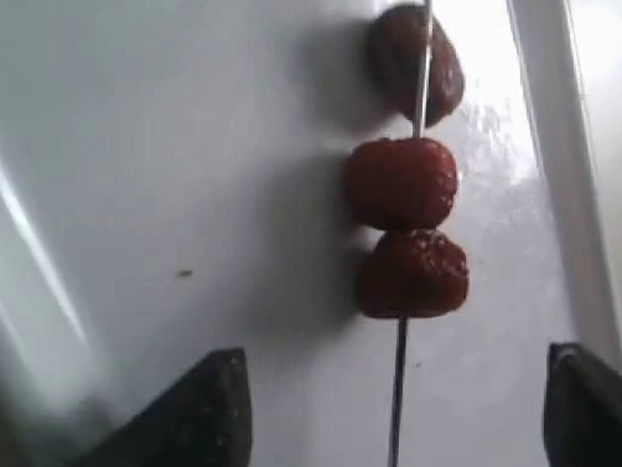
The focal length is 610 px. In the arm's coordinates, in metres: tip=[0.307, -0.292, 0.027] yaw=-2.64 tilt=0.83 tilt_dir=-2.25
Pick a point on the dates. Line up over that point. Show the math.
Dates: pixel (403, 181)
Where the gripper would land: (274, 350)
Offset right in the image: about 0.021 m
Offset up in the image: about 0.041 m
Image right, in the arm's axes = (cos(yaw), sin(yaw)) = (cos(-2.64), sin(-2.64)) = (-0.877, -0.481)
Image up, in the arm's axes = (-sin(yaw), cos(yaw)) = (0.481, -0.877)
Move = offset right * image right + offset up * image up = 0.021 * (-0.877, -0.481) + 0.041 * (0.481, -0.877) = (0.001, -0.046) m
New position = tip + move = (0.307, -0.292) + (0.001, -0.046) = (0.308, -0.338) m
Distance to move = sqrt(0.001^2 + (-0.046)^2) = 0.046 m
Already lined up (within 0.02 m)? 0.046 >= 0.02, so no
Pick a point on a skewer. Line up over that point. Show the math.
Skewer: pixel (395, 455)
Where the gripper would land: (274, 350)
Offset right in the image: about 0.038 m
Offset up in the image: about -0.038 m
Image right, in the arm's axes = (cos(yaw), sin(yaw)) = (cos(-2.64), sin(-2.64)) = (-0.877, -0.481)
Image up, in the arm's axes = (-sin(yaw), cos(yaw)) = (0.481, -0.877)
Move = offset right * image right + offset up * image up = 0.038 * (-0.877, -0.481) + (-0.038) * (0.481, -0.877) = (-0.052, 0.015) m
New position = tip + move = (0.307, -0.292) + (-0.052, 0.015) = (0.255, -0.277) m
Distance to move = sqrt((-0.052)^2 + 0.015^2) = 0.054 m
Already lined up (within 0.02 m)? 0.054 >= 0.02, so no
